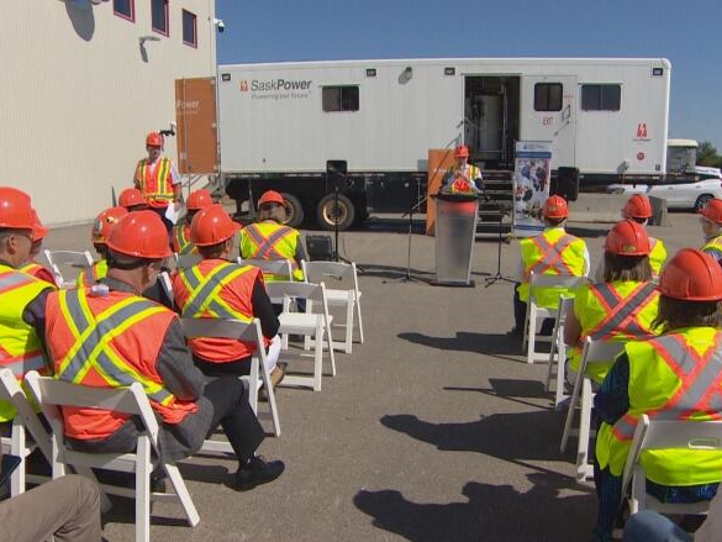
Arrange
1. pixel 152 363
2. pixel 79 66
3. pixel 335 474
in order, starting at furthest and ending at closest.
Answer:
pixel 79 66
pixel 335 474
pixel 152 363

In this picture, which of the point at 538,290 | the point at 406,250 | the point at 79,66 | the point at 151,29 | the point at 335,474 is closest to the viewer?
the point at 335,474

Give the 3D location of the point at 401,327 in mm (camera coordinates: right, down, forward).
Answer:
(445, 616, 7221)

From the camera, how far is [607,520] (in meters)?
2.76

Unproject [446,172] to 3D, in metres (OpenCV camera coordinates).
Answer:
(1.87, -2.16, 14.53)

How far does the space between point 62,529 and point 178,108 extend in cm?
1520

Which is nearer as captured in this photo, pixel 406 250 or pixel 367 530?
pixel 367 530

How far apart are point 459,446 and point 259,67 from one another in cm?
1301

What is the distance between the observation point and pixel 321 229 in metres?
16.4

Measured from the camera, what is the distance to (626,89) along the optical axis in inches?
552

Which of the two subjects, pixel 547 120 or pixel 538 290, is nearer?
pixel 538 290

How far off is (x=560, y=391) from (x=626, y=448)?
1879 mm

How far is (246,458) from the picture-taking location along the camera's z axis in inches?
142

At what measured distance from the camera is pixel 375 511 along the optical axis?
11.1ft

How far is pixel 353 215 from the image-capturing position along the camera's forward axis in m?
16.0

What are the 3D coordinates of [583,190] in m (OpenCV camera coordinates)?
(6.16, -2.22, 18.19)

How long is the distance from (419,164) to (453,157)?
92 centimetres

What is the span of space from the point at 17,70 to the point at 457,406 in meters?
14.0

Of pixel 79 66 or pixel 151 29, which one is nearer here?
pixel 79 66

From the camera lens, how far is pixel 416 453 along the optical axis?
4050 mm

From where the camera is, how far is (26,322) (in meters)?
3.12

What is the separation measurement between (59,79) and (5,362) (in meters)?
15.0

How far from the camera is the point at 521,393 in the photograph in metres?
5.16
